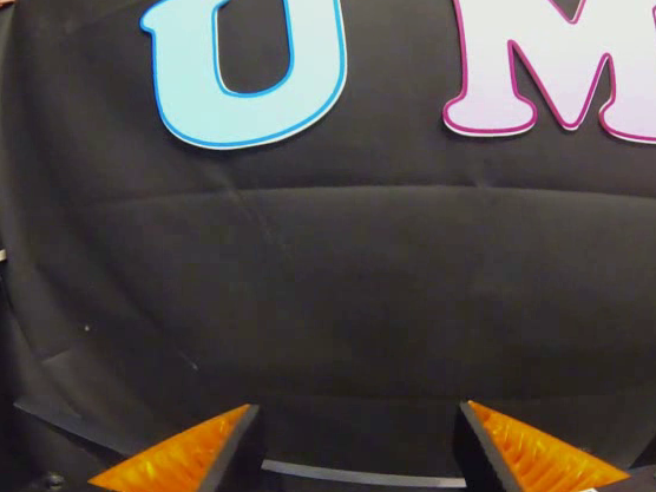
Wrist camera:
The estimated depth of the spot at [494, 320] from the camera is 488 millimeters.
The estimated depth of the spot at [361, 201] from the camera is 478 millimeters.
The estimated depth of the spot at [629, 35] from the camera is 313 millimeters.
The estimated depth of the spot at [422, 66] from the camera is 406 millimeters.
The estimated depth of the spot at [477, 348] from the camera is 507 millimeters.
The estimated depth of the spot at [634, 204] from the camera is 389 millimeters.
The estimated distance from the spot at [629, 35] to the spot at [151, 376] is 1050 millimeters.
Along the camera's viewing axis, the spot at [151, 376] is 693 millimeters out.
